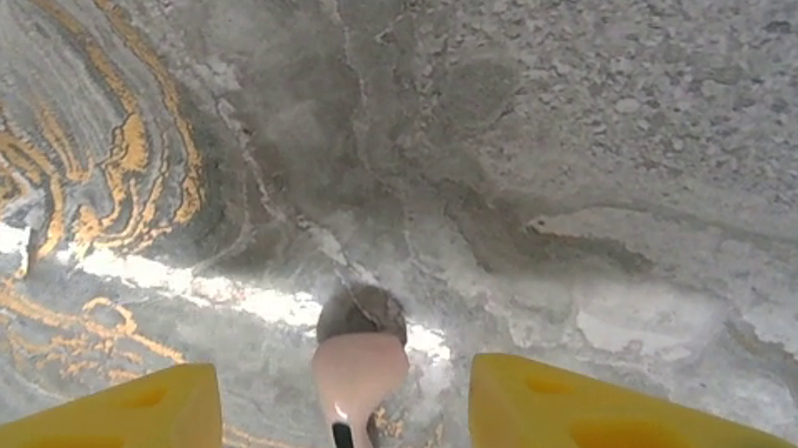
how much left or right till im lined up with the pale pink earbud -> 0.3 cm right
How far forward must the end effector still travel before its fingertips come level with the pale pink earbud? -> about 1.3 cm
